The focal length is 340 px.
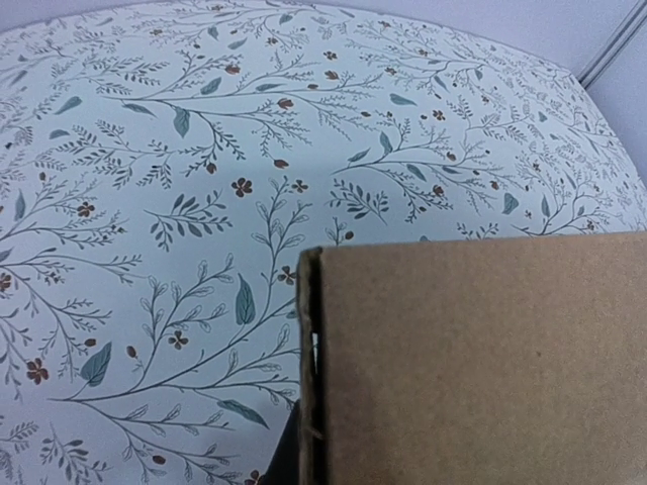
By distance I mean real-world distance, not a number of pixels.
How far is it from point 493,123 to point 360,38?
20.2cm

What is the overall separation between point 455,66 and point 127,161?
429 mm

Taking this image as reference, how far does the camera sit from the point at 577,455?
4.3cm

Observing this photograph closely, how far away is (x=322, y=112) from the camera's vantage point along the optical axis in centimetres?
31.6

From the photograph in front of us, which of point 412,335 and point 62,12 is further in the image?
point 62,12

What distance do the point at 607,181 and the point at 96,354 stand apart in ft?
2.151

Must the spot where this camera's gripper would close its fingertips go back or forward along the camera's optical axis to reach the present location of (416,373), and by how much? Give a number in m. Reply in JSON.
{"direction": "back", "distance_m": 0.042}

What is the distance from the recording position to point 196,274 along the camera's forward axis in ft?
0.737

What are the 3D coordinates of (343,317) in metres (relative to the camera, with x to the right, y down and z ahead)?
(0.004, 0.013, 0.054)

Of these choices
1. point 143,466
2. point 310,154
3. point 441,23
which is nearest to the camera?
point 143,466

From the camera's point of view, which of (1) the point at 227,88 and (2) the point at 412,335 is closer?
(2) the point at 412,335

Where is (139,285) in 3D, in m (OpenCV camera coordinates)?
(-0.124, 0.033, 0.212)

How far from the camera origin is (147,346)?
0.644ft

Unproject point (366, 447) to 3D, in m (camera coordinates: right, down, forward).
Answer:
(0.007, 0.033, 0.048)

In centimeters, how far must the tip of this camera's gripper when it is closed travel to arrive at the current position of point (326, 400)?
5.1

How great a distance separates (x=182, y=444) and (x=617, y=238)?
0.229 metres

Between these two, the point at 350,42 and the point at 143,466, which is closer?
the point at 143,466

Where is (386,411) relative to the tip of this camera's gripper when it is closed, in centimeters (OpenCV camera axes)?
(1.0, -2.5, -4.4)

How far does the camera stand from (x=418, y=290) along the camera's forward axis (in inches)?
2.18

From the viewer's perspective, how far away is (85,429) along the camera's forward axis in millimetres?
161

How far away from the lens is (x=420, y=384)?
0.050 meters

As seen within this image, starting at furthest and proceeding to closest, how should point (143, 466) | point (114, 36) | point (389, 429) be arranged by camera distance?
point (114, 36), point (143, 466), point (389, 429)

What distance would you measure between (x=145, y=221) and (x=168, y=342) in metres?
0.091

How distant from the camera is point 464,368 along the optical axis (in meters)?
0.051

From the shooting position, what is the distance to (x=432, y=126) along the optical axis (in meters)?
0.344

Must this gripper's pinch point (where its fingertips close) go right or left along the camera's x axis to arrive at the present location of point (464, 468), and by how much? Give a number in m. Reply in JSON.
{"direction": "right", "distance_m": 0.023}

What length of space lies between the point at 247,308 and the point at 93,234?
0.130 metres
